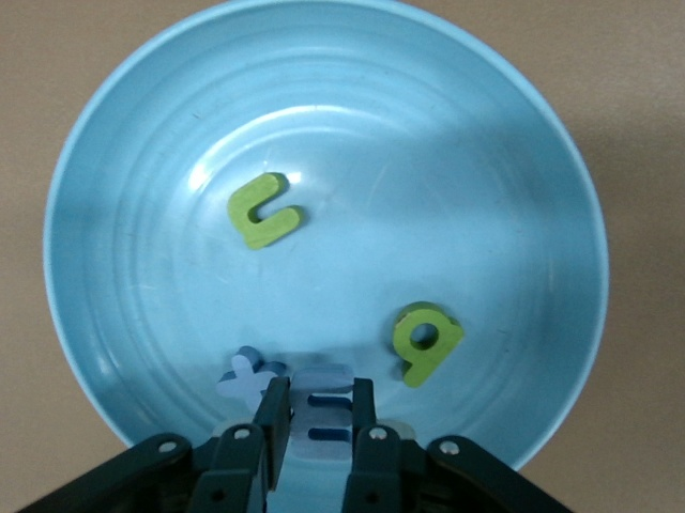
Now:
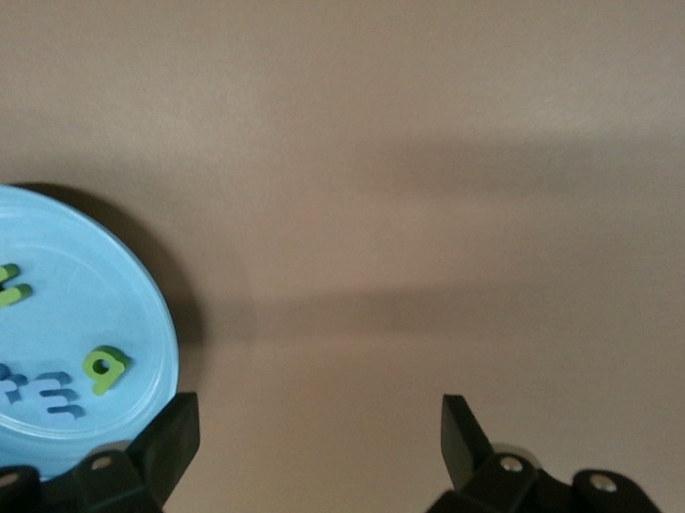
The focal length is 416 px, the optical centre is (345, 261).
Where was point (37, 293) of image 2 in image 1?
[315, 220]
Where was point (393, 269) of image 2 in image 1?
out of view
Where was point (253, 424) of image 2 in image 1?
[658, 424]
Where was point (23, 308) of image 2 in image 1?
[289, 248]
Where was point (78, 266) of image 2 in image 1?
[388, 164]
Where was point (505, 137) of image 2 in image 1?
out of view
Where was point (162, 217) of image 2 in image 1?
[540, 56]
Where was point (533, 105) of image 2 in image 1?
out of view
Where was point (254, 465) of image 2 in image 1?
[649, 495]
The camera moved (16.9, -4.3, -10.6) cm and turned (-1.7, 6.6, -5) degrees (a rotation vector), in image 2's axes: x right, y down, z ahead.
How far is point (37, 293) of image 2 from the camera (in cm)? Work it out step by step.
In image 1: (315, 220)
Lens distortion: small
Corrected for the turn = (315, 220) rotated by (1.7, -6.6, 5) degrees = (270, 202)
Parallax in x = 270 - 37 = 233 px
Pixels from centre = 270 - 345 = -75 px
Depth = (focal length * move right - pixels from centre * move ahead) / parallax = (416 * 16.9 - (-75) * (-10.6)) / 233 = (7030.4 - 795) / 233 = 6235.4 / 233 = 26.8 cm
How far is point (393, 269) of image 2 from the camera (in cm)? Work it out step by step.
In image 1: out of view, so can't triangulate
Estimated depth ≈ 26.0 cm
